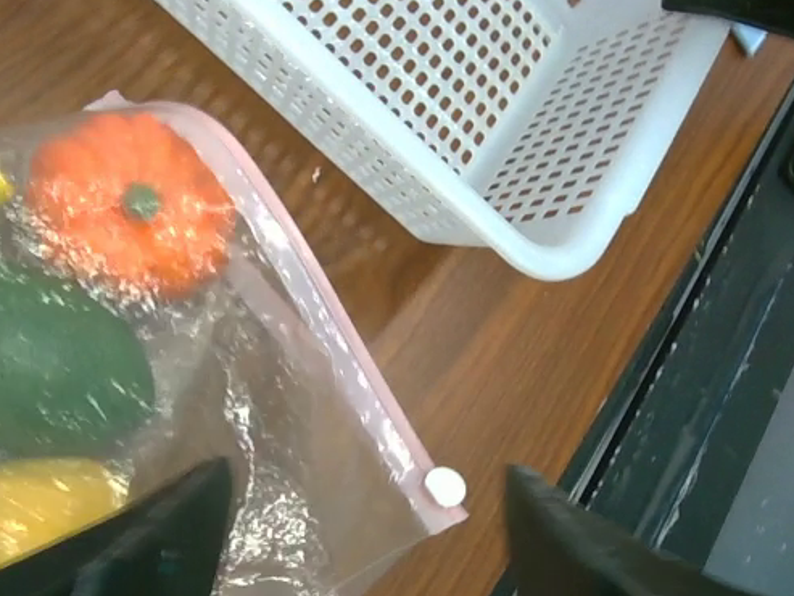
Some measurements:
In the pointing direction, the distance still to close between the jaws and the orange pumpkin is 4.7 inches.
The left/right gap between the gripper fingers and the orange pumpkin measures 3.5 inches to the left.
